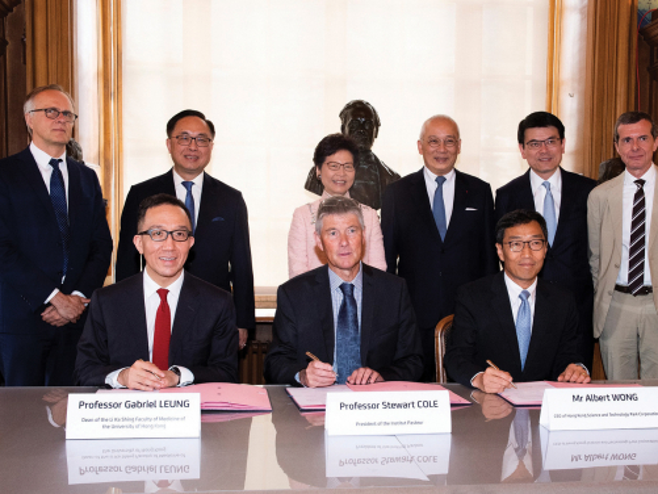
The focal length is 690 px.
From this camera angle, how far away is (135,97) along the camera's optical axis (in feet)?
14.5

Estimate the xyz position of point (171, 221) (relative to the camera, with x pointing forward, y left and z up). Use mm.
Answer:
(2141, 481, 78)

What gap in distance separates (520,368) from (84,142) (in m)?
3.01

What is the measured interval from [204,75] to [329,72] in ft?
2.61

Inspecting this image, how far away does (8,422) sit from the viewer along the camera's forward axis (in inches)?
61.7

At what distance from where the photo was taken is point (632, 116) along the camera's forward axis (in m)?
3.04

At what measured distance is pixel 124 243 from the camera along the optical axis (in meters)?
3.15

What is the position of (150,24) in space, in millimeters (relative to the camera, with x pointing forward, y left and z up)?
(4407, 1122, 1401)

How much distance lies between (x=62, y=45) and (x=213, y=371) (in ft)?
8.97

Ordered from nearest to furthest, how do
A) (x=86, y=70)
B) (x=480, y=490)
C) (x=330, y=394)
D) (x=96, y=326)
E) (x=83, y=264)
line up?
1. (x=480, y=490)
2. (x=330, y=394)
3. (x=96, y=326)
4. (x=83, y=264)
5. (x=86, y=70)

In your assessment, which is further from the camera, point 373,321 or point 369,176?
point 369,176

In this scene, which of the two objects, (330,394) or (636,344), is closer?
(330,394)

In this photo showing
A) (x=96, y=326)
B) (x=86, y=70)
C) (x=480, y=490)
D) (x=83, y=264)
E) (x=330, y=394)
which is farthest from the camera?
(x=86, y=70)

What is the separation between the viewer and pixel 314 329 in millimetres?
2210

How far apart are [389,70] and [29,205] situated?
97.9 inches

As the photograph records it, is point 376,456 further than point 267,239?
No

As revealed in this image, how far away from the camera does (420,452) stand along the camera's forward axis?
1.35 m

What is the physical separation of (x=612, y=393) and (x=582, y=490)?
17.2 inches

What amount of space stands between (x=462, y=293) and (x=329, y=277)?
1.50 ft

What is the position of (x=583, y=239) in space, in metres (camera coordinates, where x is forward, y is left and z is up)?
(3.09, -1.16, 0.03)

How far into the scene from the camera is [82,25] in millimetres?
4142

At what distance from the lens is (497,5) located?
4.55 m

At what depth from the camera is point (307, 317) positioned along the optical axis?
2.21 m
